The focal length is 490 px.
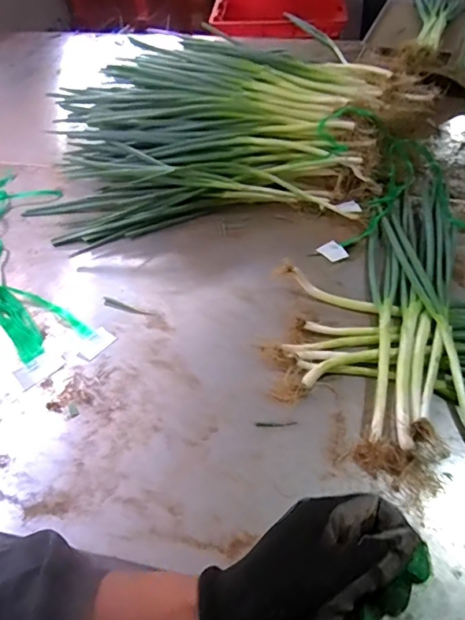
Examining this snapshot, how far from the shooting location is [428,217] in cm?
96.1

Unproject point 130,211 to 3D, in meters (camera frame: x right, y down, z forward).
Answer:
(-0.206, -0.198, 0.981)

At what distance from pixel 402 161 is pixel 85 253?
69.1cm

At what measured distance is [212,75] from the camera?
1.07 m

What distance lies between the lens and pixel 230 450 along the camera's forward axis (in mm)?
705

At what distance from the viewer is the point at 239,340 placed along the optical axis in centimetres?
81.5

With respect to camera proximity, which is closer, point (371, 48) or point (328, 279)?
point (328, 279)

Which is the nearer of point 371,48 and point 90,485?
point 90,485

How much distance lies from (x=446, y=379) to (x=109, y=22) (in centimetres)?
217.6

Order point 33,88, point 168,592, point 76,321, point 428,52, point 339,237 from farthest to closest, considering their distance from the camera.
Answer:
point 33,88 > point 428,52 > point 339,237 > point 76,321 > point 168,592

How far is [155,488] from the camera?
2.222 feet

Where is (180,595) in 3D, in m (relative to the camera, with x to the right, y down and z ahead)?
(-0.030, 0.165, 0.281)

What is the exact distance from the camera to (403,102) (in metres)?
1.02

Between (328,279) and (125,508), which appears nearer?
(125,508)

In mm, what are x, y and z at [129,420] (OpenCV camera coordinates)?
(-156, 168, 737)

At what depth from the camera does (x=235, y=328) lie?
83.7 centimetres

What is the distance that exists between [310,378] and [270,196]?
0.44m

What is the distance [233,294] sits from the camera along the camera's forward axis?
89.4cm

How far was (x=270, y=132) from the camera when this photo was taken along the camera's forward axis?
39.65 inches

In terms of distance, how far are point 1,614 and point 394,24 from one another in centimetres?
150.4

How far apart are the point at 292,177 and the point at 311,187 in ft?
0.15

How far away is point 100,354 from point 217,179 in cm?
41.8

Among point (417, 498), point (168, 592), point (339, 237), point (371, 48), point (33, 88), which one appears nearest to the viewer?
point (168, 592)
